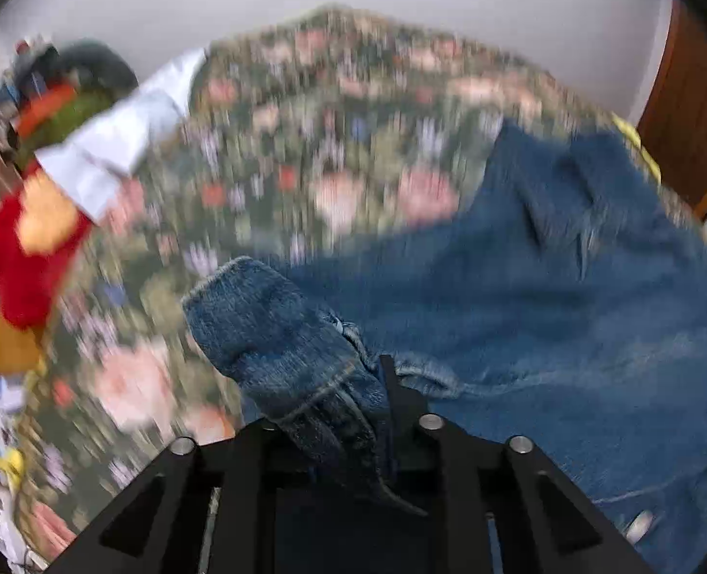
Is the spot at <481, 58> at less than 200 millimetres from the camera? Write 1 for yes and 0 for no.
0

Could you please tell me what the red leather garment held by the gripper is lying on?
The garment is actually blue denim rather than red leather, and it is lying on a floral cover.

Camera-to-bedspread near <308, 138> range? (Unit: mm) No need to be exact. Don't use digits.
two hundred forty-eight millimetres

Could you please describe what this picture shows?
A black gripper is holding part of a blue denim garment over a flower-patterned cover, with a pile of colourful items off to the left.

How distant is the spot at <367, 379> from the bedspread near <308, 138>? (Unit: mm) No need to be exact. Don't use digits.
two hundred thirty-six millimetres

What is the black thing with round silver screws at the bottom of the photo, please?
A robotic gripper

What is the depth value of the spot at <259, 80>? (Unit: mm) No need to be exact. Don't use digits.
three hundred thirty-six millimetres

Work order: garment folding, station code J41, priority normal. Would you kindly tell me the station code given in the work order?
The station code is J41.

